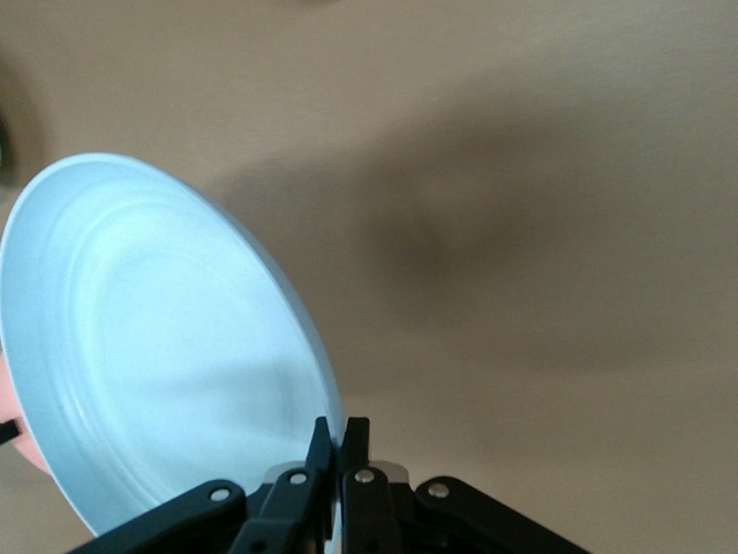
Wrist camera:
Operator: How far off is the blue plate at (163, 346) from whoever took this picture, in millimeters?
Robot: roughly 205 millimeters
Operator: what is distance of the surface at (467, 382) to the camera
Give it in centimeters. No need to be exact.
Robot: roughly 35 centimeters
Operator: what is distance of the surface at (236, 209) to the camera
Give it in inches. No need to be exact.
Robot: roughly 15 inches
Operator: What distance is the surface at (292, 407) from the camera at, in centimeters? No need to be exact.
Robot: roughly 18 centimeters
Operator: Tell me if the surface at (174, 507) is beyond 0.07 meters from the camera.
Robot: yep
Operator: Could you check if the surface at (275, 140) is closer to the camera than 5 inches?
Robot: nope
